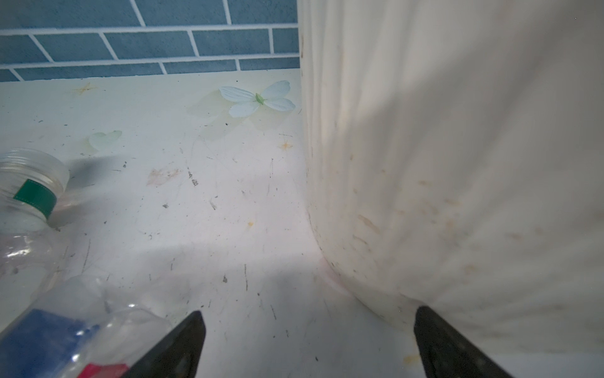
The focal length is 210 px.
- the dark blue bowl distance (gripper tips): Dark blue bowl not found
